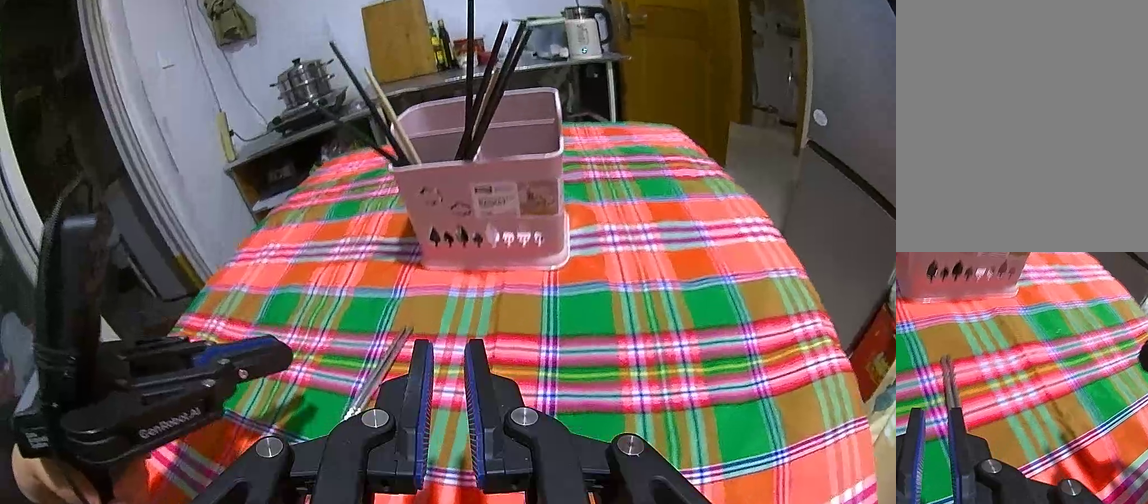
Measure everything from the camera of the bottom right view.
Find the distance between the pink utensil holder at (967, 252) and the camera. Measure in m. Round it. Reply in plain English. It's roughly 0.23m from the lens.
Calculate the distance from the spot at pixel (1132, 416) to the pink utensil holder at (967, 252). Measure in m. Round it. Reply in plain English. Around 0.25m, point to point.
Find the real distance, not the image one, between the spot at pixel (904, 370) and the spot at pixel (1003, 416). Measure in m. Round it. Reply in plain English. That's roughly 0.09m.
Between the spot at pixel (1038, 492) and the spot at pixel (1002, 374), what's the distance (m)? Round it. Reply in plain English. I get 0.16m.
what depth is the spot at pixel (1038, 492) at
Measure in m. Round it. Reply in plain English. The camera is 0.08m from the spot at pixel (1038, 492).
